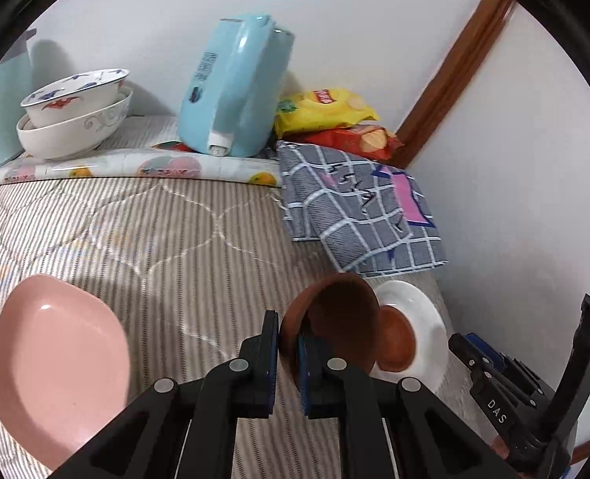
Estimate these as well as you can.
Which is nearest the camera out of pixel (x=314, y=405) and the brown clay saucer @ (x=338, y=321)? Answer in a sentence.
Of pixel (x=314, y=405) and the brown clay saucer @ (x=338, y=321), the lower depth value goes to pixel (x=314, y=405).
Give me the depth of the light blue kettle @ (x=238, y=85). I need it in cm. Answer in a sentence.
The camera is separated from the light blue kettle @ (x=238, y=85) by 19.8 centimetres.
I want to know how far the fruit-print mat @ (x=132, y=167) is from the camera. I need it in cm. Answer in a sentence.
The estimated depth of the fruit-print mat @ (x=132, y=167) from the camera is 23.4 centimetres.
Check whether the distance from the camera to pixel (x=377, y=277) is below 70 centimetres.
yes
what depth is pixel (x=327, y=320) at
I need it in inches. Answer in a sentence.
In this image, the depth of pixel (x=327, y=320) is roughly 5.4 inches.
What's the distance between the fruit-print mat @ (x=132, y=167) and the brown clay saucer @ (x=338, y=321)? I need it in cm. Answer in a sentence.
The fruit-print mat @ (x=132, y=167) and the brown clay saucer @ (x=338, y=321) sit about 27.7 centimetres from each other.
